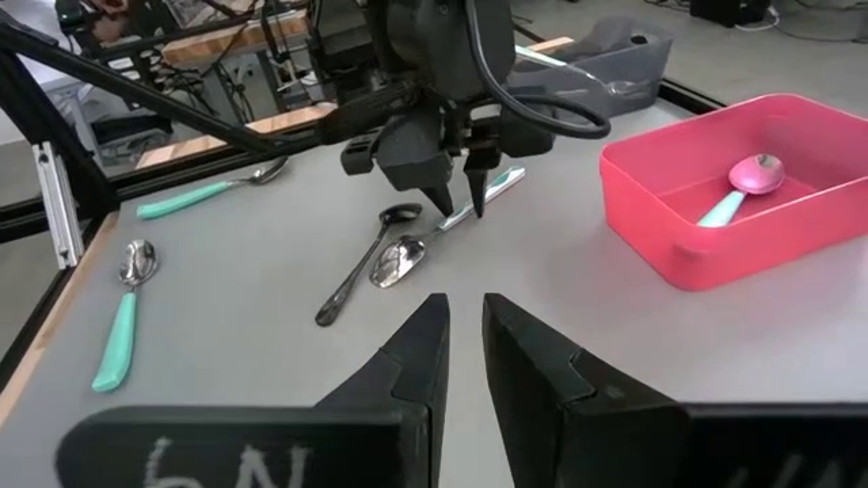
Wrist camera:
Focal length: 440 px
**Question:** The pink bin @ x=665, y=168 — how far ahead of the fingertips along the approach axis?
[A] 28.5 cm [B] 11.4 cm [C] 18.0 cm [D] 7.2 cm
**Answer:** [A] 28.5 cm

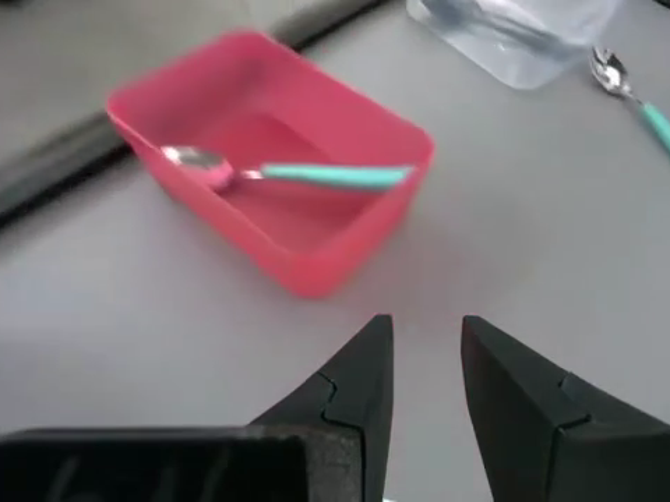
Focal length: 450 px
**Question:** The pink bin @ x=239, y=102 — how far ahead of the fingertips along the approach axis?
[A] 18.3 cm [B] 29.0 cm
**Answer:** [B] 29.0 cm

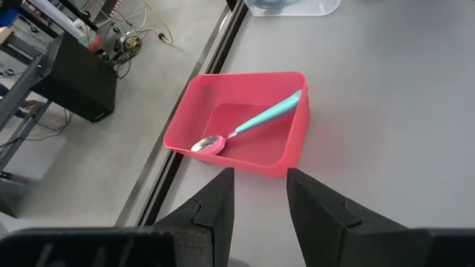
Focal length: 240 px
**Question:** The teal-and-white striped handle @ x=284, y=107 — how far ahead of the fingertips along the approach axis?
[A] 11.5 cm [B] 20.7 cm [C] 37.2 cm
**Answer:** [B] 20.7 cm

